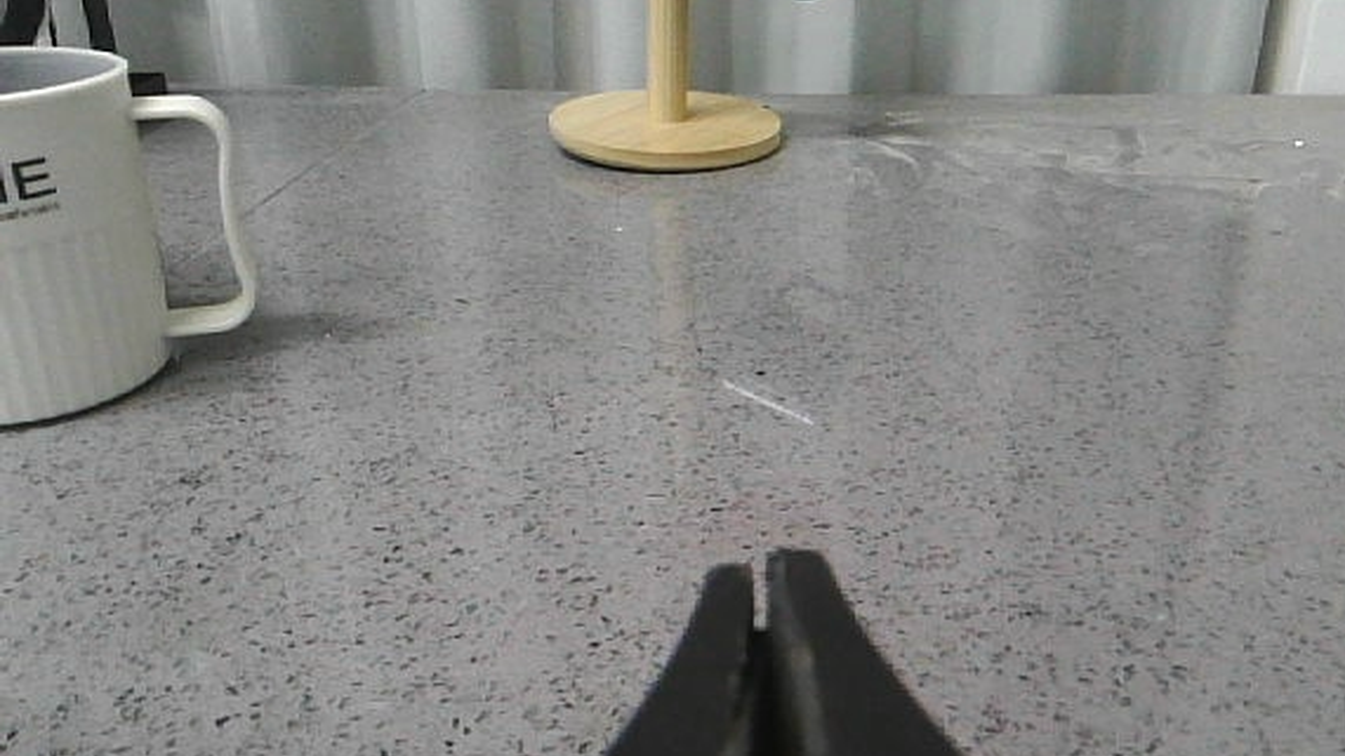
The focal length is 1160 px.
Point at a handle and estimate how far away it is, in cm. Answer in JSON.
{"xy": [206, 319], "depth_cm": 37.8}
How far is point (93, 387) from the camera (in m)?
0.347
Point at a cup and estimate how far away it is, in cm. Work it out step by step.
Pixel: (85, 319)
Edges: (128, 85), (128, 389)
Size in the image = 389 − 85 = 304 px
True size ≈ 9.1 cm
Distance = focal length × true size ÷ size in the image = 1160 × 9.1 ÷ 304 = 34.7 cm
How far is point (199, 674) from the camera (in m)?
0.245
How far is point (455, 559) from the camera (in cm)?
28.2
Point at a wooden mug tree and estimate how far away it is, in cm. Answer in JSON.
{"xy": [663, 126], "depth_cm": 62.0}
